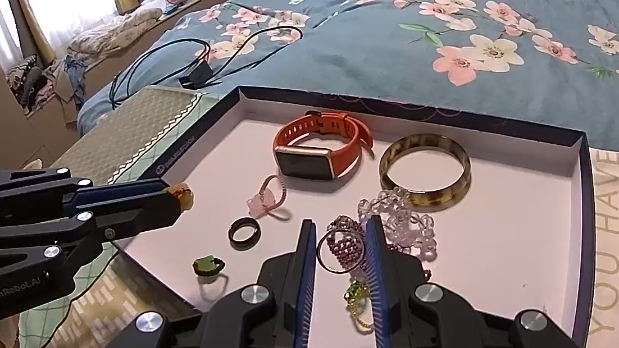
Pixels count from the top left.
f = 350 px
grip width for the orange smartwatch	68 mm.
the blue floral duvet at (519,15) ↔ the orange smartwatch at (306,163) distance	608 mm.
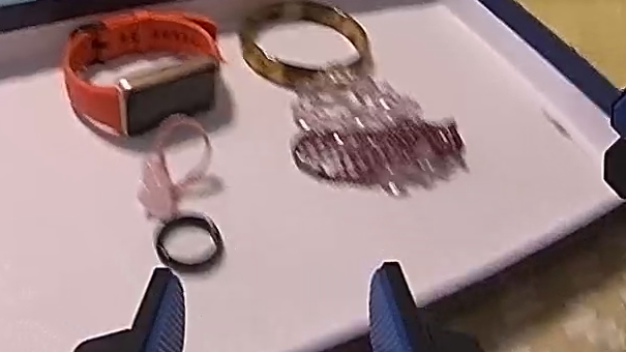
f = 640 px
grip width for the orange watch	64 mm.
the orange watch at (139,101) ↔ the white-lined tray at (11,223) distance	66 mm.
